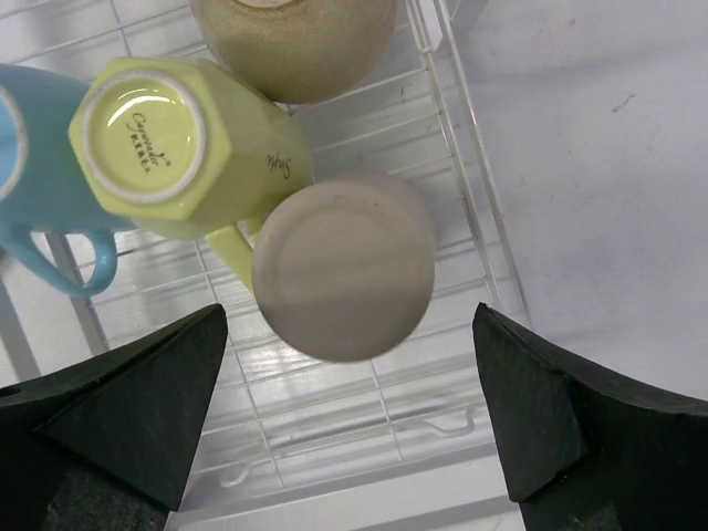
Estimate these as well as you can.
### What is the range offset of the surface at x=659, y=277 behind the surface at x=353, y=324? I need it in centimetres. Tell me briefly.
Depth-wise, the surface at x=659, y=277 exceeds the surface at x=353, y=324 by 16.5 cm.

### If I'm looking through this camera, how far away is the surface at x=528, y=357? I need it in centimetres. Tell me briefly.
The estimated depth of the surface at x=528, y=357 from the camera is 10.0 cm.

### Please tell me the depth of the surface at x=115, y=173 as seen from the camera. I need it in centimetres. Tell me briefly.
From where the picture was taken, the surface at x=115, y=173 is about 16.2 cm away.

